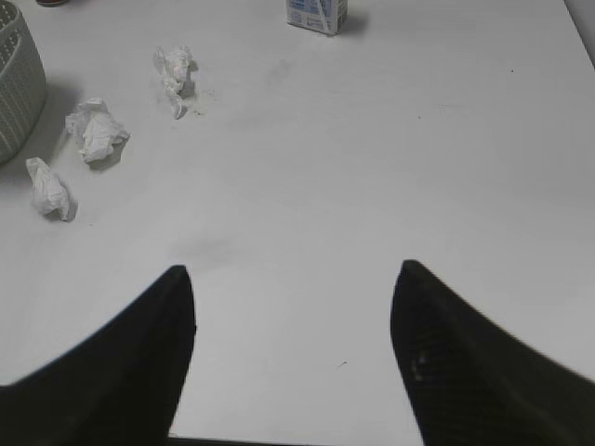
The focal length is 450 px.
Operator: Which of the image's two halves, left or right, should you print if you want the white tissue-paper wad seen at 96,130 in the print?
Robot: left
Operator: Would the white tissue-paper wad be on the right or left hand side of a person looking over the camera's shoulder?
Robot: left
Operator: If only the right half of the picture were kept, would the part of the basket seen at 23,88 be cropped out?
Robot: yes
